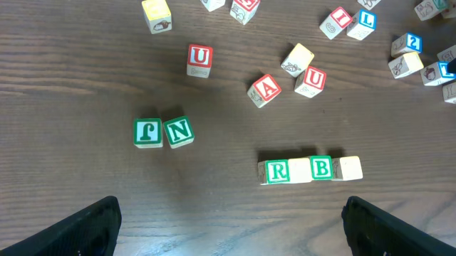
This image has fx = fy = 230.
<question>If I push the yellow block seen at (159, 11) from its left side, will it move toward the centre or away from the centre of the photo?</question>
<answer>Toward the centre</answer>
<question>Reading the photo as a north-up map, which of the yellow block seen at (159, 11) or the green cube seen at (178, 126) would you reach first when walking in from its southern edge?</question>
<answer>The green cube</answer>
